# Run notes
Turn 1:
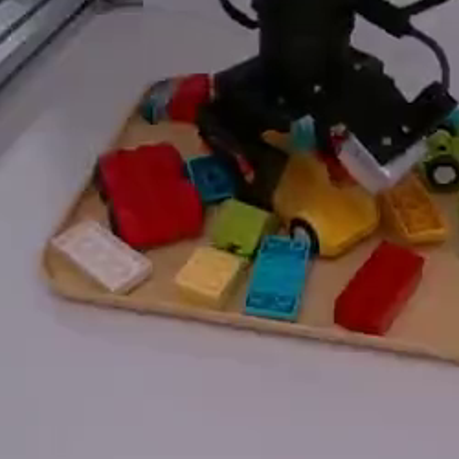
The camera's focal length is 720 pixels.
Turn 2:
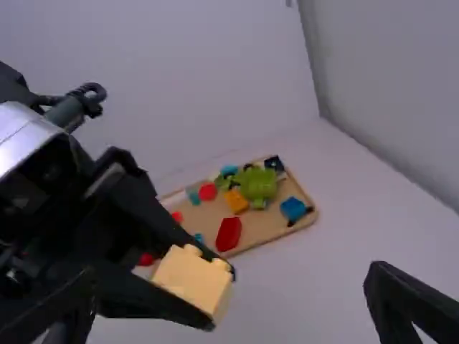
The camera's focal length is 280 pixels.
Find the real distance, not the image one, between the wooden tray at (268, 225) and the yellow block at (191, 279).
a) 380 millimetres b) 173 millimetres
a)
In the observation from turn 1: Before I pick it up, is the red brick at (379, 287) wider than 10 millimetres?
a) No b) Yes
b)
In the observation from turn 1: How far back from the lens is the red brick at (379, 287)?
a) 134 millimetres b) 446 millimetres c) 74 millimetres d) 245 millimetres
b)
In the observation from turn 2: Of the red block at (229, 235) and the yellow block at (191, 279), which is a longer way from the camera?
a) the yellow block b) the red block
b)
